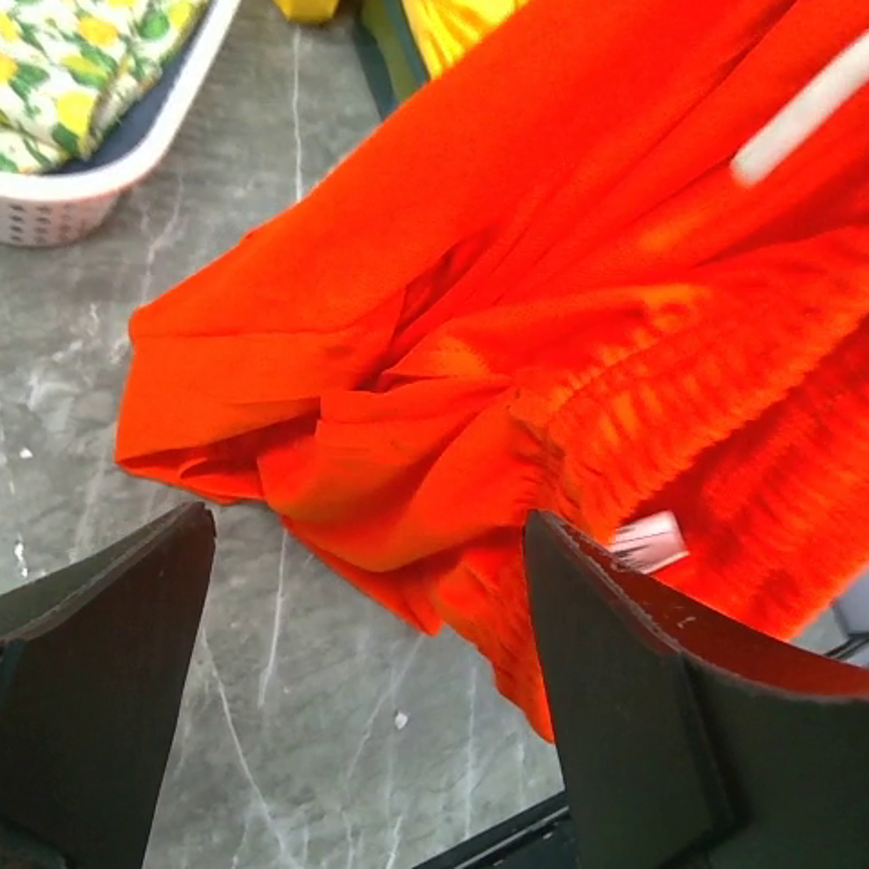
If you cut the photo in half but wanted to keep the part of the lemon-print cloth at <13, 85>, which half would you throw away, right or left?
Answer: right
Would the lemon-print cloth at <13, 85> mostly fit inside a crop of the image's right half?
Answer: no
